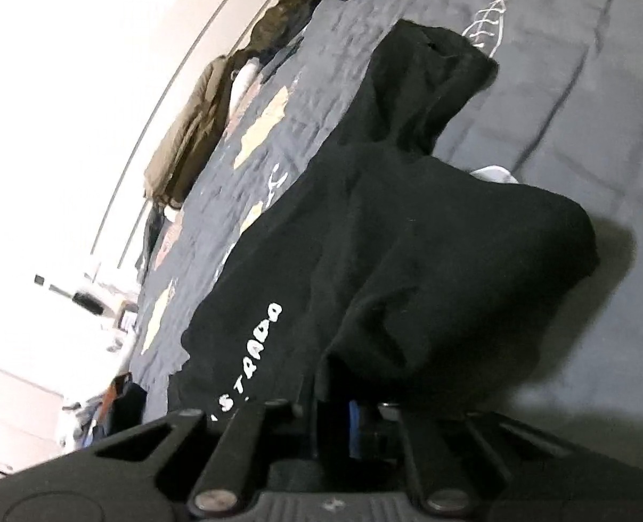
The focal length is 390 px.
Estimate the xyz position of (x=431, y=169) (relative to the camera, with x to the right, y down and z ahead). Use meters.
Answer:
(0.056, -0.048, 0.194)

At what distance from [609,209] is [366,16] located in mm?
560

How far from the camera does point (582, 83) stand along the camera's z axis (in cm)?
16.1

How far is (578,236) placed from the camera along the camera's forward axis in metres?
0.108

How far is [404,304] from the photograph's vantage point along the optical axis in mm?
128

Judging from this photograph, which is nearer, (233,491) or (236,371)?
(233,491)

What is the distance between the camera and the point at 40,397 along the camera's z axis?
6.607 feet

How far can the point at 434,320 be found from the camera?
4.73 inches

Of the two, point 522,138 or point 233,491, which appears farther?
point 522,138

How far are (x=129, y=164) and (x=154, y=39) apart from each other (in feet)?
1.964

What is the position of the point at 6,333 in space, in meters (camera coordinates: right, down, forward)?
(-2.001, 0.411, 1.883)

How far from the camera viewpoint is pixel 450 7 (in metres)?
0.323

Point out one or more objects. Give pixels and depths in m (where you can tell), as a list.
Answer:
- sleeve (423, 78): 0.292 m
- T-shirt (417, 254)

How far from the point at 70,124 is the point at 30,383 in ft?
5.674

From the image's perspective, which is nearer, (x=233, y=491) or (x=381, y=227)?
(x=233, y=491)

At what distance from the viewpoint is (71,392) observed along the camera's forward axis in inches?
44.56

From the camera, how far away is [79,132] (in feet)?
5.147

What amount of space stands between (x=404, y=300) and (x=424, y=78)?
9.28 inches
